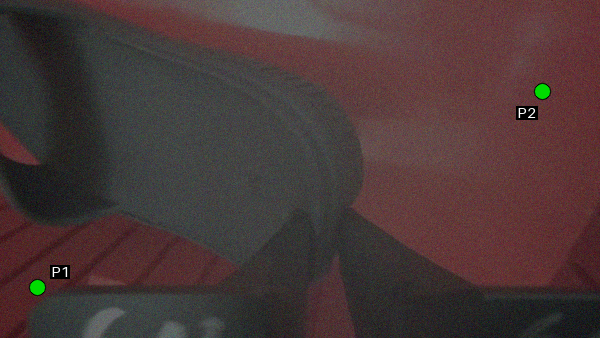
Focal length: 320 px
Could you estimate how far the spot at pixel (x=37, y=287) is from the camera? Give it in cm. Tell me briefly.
About 16.1 cm.
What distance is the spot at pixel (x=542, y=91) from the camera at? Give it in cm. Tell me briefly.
Roughly 14.3 cm from the viewpoint.
